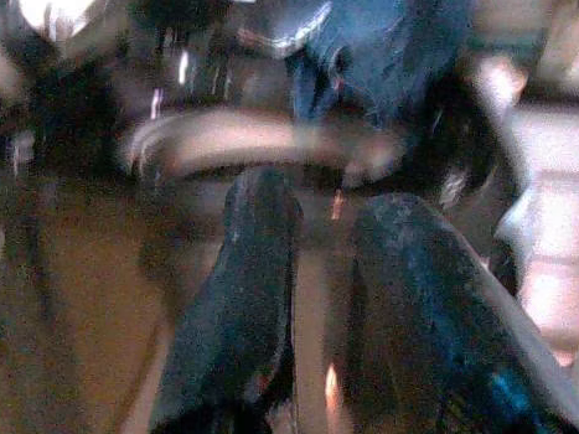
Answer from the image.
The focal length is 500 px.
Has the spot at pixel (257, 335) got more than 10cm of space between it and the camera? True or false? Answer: False.
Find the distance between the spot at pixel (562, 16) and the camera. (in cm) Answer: 88.5cm.
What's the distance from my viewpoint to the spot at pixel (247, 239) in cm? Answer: 7.7cm.
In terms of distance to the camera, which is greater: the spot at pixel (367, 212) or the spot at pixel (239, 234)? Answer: The spot at pixel (367, 212).
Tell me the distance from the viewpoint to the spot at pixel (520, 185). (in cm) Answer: 38.8cm.
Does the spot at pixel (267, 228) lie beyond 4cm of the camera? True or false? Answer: True.
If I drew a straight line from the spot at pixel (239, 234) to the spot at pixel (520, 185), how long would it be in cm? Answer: 36.1cm.
